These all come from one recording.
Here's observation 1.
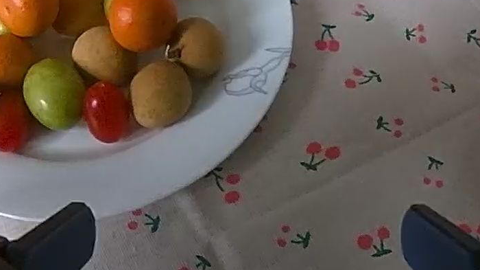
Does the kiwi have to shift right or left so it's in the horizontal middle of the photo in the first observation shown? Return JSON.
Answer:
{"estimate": "right"}
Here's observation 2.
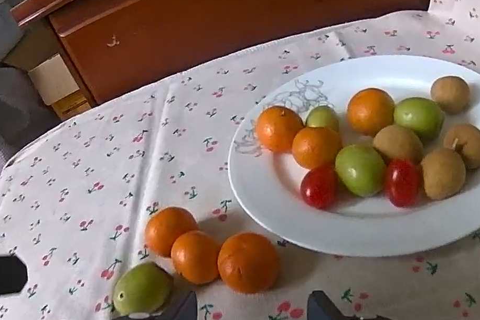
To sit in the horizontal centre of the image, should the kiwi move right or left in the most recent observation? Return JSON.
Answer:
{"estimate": "left"}
